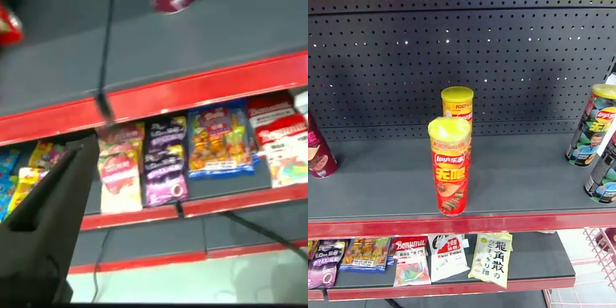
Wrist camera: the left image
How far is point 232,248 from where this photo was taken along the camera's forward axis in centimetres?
94.4

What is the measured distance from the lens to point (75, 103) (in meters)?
0.375

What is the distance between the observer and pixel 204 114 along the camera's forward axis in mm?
735

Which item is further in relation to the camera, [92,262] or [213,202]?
[92,262]

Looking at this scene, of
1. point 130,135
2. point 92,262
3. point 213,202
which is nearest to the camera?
point 213,202

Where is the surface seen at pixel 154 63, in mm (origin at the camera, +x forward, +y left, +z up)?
(352, -2, 111)

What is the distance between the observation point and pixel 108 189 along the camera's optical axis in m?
0.745

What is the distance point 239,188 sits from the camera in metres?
0.640

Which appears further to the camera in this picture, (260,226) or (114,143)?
(260,226)

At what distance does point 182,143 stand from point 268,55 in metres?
0.448

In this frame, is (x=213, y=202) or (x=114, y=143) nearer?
(x=213, y=202)

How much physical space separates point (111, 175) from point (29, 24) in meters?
0.380

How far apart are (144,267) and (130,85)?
84.9cm

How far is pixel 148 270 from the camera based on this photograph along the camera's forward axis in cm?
108.3

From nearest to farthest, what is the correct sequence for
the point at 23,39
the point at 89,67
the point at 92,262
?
the point at 89,67 → the point at 23,39 → the point at 92,262

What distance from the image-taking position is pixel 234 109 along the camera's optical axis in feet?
2.375

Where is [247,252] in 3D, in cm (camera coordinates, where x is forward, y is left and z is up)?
(93.3, -32.3, -34.1)

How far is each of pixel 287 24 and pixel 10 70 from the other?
0.398 m

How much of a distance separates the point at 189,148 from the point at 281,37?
42.0 centimetres

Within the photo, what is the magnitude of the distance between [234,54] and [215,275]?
2.942 feet

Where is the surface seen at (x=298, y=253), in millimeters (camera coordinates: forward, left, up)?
(912, -500, -347)

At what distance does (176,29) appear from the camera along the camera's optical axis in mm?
377

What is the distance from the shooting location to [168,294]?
3.372ft
